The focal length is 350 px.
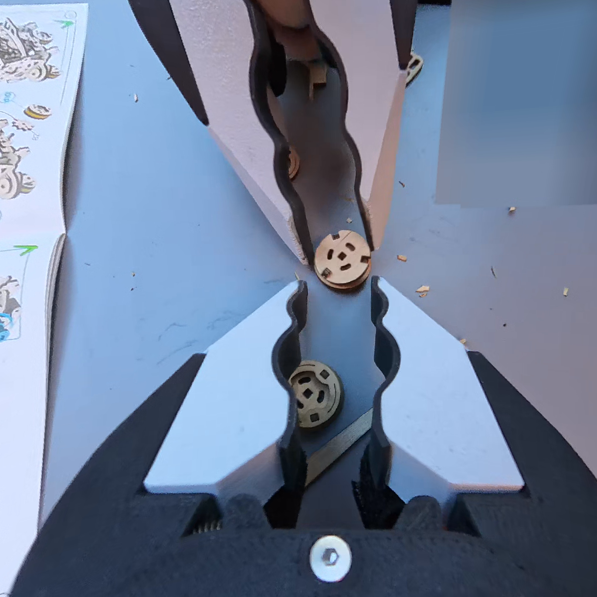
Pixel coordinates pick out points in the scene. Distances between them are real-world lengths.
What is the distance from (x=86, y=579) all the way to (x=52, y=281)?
142 mm

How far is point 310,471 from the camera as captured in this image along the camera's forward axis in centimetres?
13.3

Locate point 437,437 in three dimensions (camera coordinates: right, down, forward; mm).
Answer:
(29, 28, 67)

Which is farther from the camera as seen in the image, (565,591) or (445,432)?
(445,432)

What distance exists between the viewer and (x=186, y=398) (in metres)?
0.08

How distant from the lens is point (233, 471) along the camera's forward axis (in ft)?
0.22

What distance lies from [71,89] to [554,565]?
268 mm

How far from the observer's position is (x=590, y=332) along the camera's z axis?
5.71 inches

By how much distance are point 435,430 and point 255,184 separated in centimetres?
11.1

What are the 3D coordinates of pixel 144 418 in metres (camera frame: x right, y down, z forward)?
(-0.033, 0.026, 0.080)

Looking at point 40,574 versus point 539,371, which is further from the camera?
point 539,371

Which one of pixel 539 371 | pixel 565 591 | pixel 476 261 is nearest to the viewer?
pixel 565 591

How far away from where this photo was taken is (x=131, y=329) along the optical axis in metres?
0.16

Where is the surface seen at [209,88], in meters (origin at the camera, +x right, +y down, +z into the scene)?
(-0.030, -0.073, 0.132)

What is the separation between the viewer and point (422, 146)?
0.19 m

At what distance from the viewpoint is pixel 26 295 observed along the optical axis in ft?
0.53

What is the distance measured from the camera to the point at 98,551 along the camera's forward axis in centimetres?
5.7

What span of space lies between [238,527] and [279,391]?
3.0cm

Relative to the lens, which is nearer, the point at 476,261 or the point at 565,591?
the point at 565,591

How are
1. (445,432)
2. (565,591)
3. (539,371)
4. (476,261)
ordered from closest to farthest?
(565,591)
(445,432)
(539,371)
(476,261)

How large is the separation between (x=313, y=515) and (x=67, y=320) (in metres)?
0.13

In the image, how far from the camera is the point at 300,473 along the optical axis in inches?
5.20
